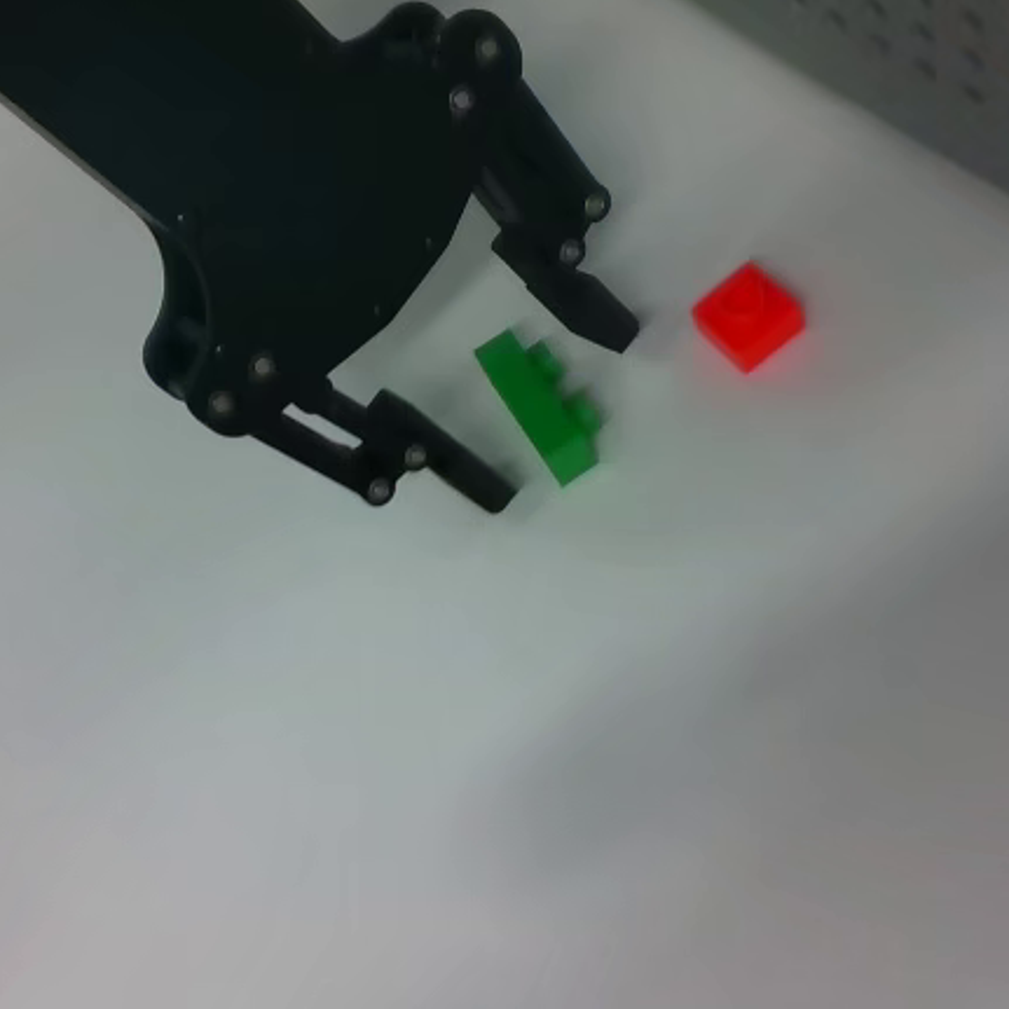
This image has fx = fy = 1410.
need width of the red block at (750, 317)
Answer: 18 millimetres
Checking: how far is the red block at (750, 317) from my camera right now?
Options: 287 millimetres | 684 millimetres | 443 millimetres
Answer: 287 millimetres
